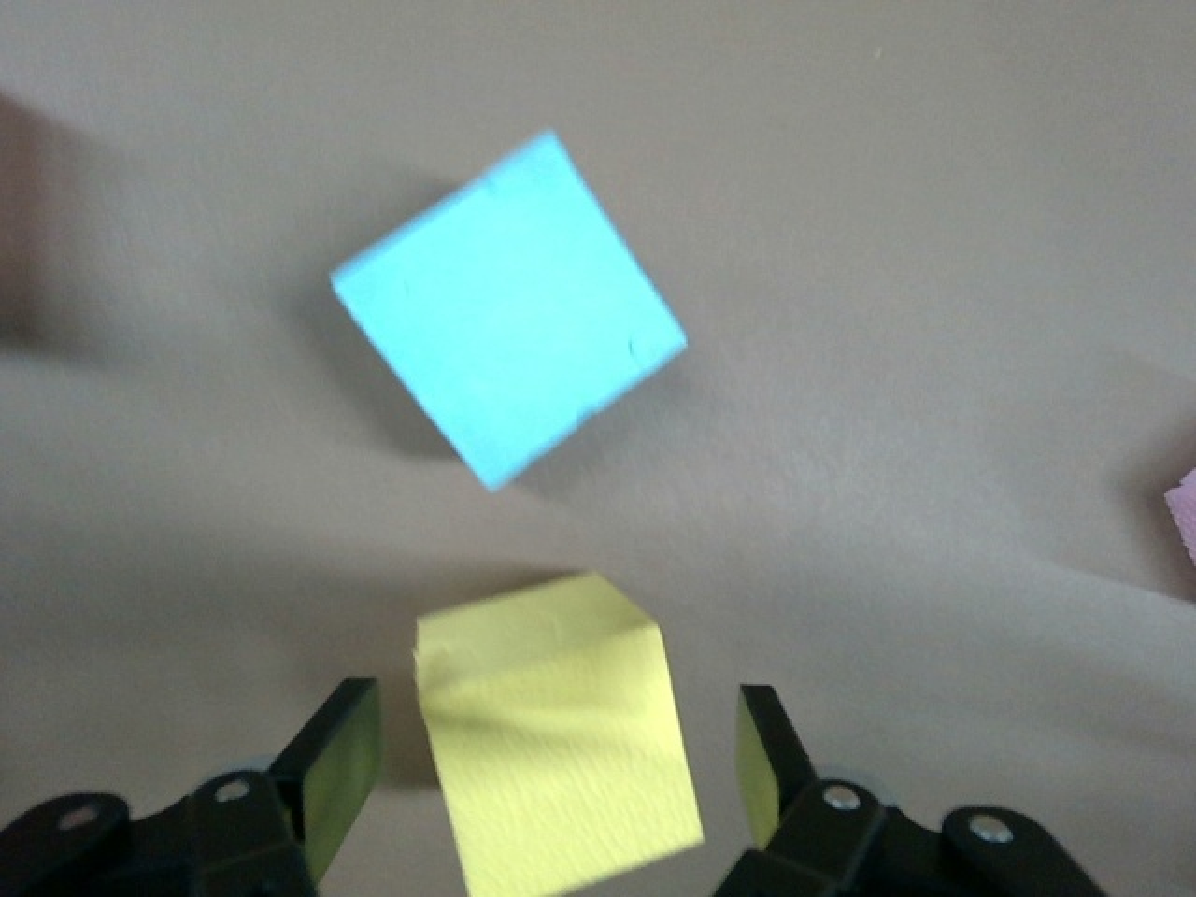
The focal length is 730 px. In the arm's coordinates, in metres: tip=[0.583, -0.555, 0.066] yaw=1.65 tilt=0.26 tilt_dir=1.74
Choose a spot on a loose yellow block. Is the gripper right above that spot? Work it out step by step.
Loose yellow block: pixel (561, 746)
Spot straight below the gripper: (550, 712)
Gap right in the image ≈ 0.002 m
Gap up in the image ≈ -0.009 m
Image right, in the arm's axes = (cos(yaw), sin(yaw)) = (cos(1.65), sin(1.65)) = (-0.079, 0.997)
Image up, in the arm's axes = (-sin(yaw), cos(yaw)) = (-0.997, -0.079)
Move = gap right × image right + gap up × image up = 0.002 × (-0.079, 0.997) + (-0.009) × (-0.997, -0.079) = (0.009, 0.003) m
New position = tip + move = (0.583, -0.555) + (0.009, 0.003) = (0.592, -0.552) m
Distance to move = √(0.009² + 0.003²) = 0.009 m
Lined up (within 0.02 m)? 0.009 < 0.02, so yes
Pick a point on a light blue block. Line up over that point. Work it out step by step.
Light blue block: pixel (511, 309)
Spot straight below the gripper: (550, 712)
Gap right in the image ≈ -0.007 m
Gap up in the image ≈ 0.096 m
Image right, in the arm's axes = (cos(yaw), sin(yaw)) = (cos(1.65), sin(1.65)) = (-0.079, 0.997)
Image up, in the arm's axes = (-sin(yaw), cos(yaw)) = (-0.997, -0.079)
Move = gap right × image right + gap up × image up = -0.007 × (-0.079, 0.997) + 0.096 × (-0.997, -0.079) = (-0.095, -0.015) m
New position = tip + move = (0.583, -0.555) + (-0.095, -0.015) = (0.488, -0.570) m
Distance to move = √((-0.095)² + (-0.015)²) = 0.096 m
Already lined up (within 0.02 m)? 0.096 ≥ 0.02, so no
